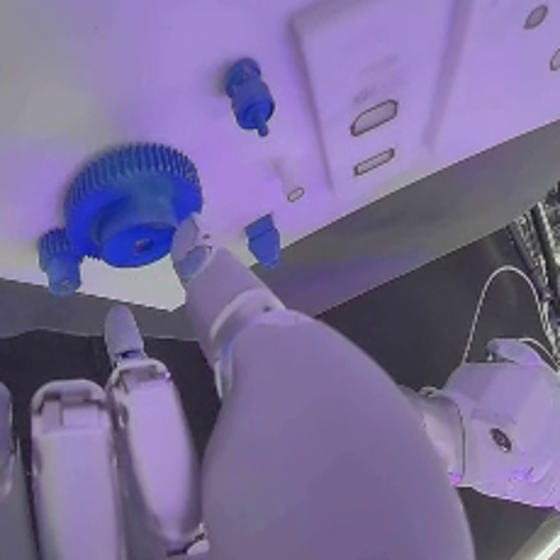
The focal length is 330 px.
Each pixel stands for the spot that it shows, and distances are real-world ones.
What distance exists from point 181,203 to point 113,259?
3.7 centimetres

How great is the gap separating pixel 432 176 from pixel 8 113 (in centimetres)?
26.8

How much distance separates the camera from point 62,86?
0.261 feet

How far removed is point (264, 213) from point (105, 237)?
10.9cm

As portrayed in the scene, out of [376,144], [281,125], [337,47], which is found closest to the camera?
[337,47]

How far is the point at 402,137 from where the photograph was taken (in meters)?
0.176

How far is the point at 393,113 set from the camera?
6.04 inches

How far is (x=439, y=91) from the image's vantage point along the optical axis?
0.153 m

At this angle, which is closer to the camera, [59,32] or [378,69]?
[59,32]

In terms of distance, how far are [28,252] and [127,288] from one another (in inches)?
3.80

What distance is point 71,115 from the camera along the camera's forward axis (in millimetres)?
90

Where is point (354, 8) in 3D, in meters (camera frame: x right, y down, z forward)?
(0.026, -0.072, 0.097)

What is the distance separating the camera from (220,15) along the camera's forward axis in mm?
88

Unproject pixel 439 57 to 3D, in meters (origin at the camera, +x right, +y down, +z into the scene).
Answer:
(0.072, -0.080, 0.131)

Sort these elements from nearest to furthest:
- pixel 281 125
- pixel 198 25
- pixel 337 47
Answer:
1. pixel 198 25
2. pixel 337 47
3. pixel 281 125

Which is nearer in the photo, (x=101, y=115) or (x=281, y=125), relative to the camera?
(x=101, y=115)

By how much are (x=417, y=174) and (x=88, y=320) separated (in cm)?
27.8

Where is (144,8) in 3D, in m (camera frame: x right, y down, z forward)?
(-0.033, -0.061, 0.075)

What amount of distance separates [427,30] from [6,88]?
14.5 cm

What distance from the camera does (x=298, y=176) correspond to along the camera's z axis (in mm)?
189

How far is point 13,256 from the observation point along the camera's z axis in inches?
5.03

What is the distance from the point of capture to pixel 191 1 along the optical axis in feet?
0.261

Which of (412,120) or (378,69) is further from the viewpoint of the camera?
(412,120)
